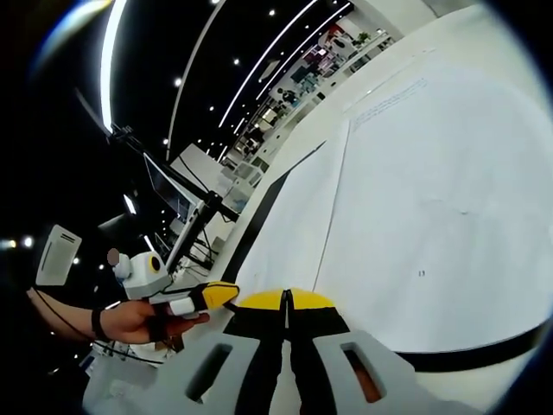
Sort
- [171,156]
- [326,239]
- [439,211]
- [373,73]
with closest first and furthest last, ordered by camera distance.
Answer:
[439,211], [326,239], [373,73], [171,156]

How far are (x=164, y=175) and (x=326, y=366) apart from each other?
554mm

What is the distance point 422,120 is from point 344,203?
10.6cm

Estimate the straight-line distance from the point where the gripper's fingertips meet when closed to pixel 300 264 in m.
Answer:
0.029

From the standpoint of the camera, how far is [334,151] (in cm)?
24.0

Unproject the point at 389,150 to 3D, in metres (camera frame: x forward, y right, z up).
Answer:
(0.131, 0.090, 0.052)

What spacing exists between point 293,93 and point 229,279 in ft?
18.356

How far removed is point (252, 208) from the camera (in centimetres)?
51.2

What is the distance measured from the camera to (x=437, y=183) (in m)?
0.073

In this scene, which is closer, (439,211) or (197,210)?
(439,211)

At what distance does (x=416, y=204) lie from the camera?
0.268 feet

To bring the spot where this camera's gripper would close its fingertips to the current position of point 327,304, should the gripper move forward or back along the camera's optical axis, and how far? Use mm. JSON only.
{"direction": "back", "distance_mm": 39}

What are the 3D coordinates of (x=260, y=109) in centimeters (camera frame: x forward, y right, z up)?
(512.7, -71.3, 323.6)

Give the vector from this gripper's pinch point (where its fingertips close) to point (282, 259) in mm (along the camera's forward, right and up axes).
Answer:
(52, -4, 14)

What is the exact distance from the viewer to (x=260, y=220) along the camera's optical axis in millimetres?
367

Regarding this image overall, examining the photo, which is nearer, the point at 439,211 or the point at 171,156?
the point at 439,211

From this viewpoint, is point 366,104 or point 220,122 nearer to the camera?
point 366,104

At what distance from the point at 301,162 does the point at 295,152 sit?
0.158 meters

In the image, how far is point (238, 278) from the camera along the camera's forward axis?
0.850 ft

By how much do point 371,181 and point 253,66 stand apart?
5.613 m

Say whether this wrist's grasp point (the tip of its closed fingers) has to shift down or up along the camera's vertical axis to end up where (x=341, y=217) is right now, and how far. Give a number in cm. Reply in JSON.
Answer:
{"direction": "up", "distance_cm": 5.7}

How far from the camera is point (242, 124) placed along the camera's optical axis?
530.0 cm

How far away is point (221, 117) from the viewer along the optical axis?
489.9 cm

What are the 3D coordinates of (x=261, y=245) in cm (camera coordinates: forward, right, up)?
(26.6, -3.2, -5.0)

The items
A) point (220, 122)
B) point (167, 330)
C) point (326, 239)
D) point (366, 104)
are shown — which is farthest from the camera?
point (220, 122)

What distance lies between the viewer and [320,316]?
2.96 inches

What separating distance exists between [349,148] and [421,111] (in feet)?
0.334
